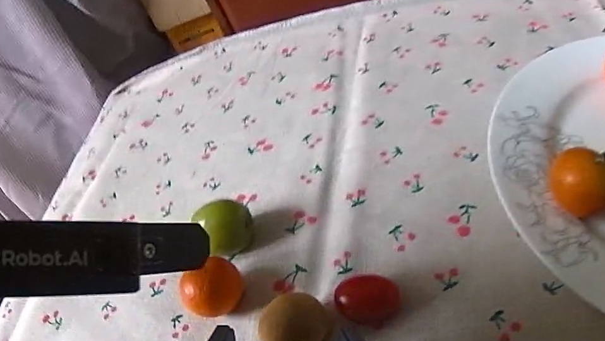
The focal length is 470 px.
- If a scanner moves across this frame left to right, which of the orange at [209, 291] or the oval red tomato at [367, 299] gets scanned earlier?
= the orange
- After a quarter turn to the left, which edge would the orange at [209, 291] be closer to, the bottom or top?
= bottom
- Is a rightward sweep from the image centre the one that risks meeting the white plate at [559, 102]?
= yes
